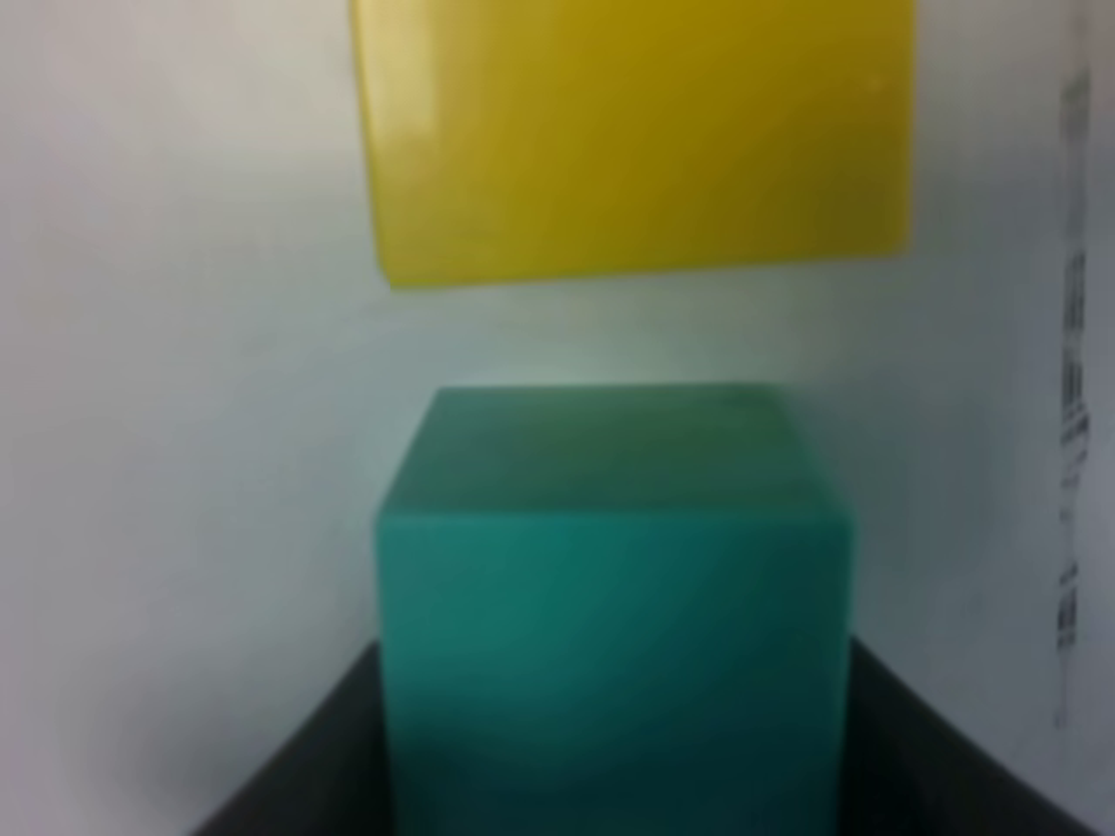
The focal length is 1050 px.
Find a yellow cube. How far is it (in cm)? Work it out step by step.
Location: (636, 140)
Endpoints: (364, 143), (910, 143)
Size in the image = 910 - 364 = 546 px
Physical size ~ 5.9 cm
Distance = focal length * physical size / size in the image = 1050 * 5.9 / 546 = 11.3 cm
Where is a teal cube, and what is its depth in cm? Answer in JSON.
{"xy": [610, 593], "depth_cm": 9.6}
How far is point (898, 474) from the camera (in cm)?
12.9
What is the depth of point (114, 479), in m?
0.126
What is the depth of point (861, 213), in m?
0.117
